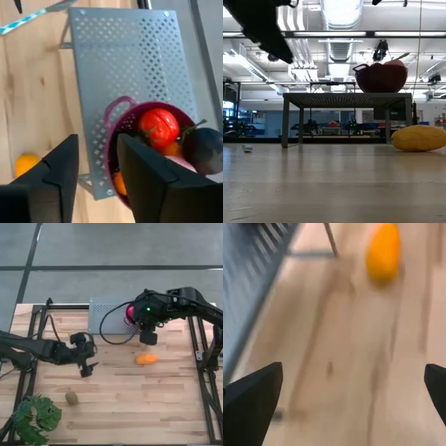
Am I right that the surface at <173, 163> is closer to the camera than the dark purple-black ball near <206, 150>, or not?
yes

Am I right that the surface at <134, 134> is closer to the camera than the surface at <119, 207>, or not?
yes

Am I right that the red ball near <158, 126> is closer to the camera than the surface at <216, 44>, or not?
yes

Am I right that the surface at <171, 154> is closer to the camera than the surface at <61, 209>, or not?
no

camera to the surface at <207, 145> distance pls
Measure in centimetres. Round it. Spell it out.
twenty-six centimetres

